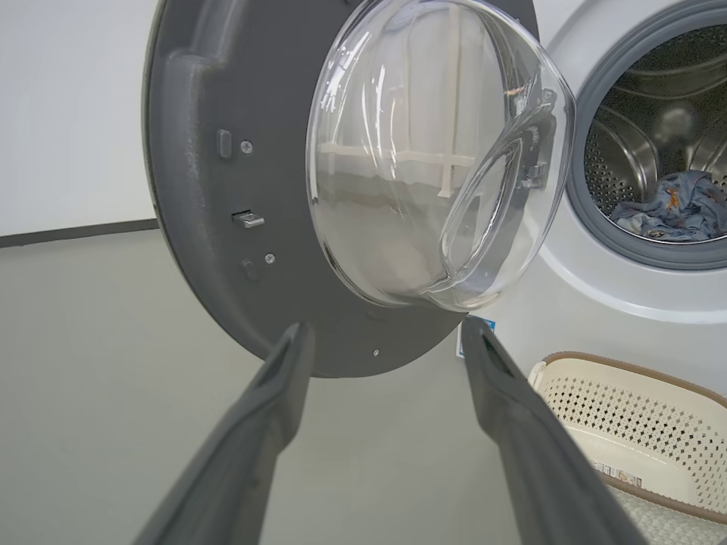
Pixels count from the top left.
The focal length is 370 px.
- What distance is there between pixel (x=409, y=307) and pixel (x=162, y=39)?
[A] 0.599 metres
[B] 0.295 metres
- [B]
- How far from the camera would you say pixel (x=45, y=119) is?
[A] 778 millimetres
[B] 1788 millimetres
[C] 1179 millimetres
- [C]
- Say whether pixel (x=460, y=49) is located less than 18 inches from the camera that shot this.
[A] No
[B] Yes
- [B]
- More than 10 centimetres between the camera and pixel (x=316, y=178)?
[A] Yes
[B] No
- [A]
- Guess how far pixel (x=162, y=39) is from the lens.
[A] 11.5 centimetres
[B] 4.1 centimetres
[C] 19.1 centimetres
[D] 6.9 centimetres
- [C]
